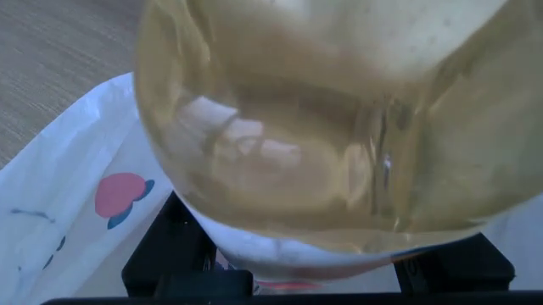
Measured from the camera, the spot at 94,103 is 0.143m away.
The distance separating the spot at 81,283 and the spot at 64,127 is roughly 0.077m.
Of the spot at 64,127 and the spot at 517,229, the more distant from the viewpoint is the spot at 517,229.
